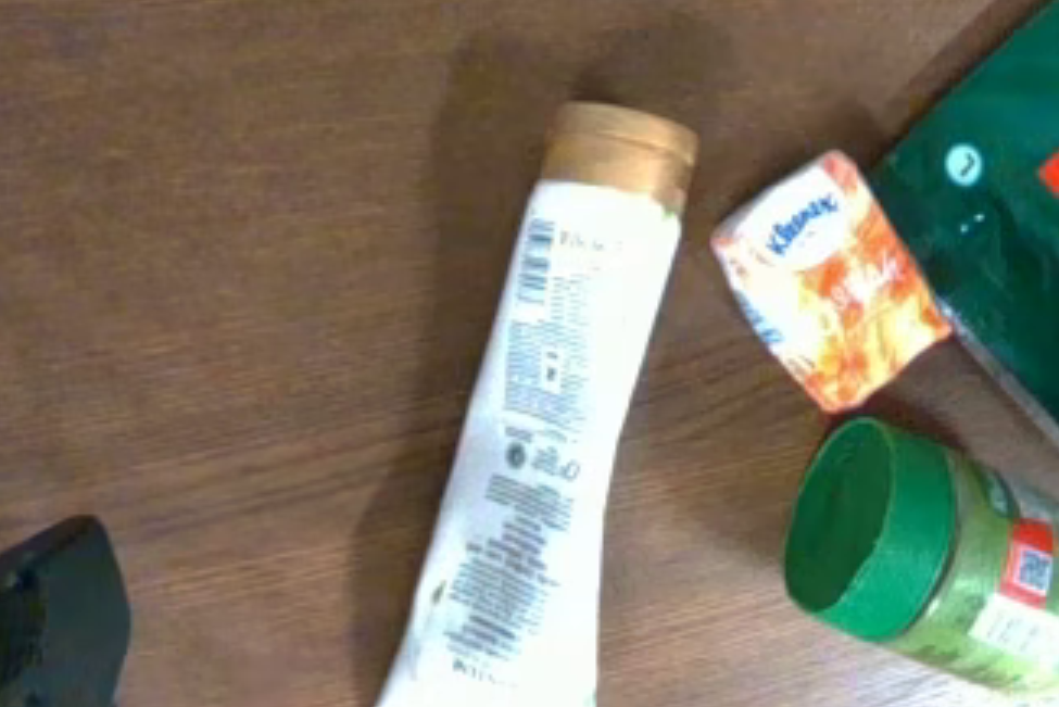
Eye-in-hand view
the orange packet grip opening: 6 centimetres
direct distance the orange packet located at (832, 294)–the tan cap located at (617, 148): 9 centimetres
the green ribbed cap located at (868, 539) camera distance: 32 centimetres
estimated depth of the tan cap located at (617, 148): 32 centimetres
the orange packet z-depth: 35 centimetres
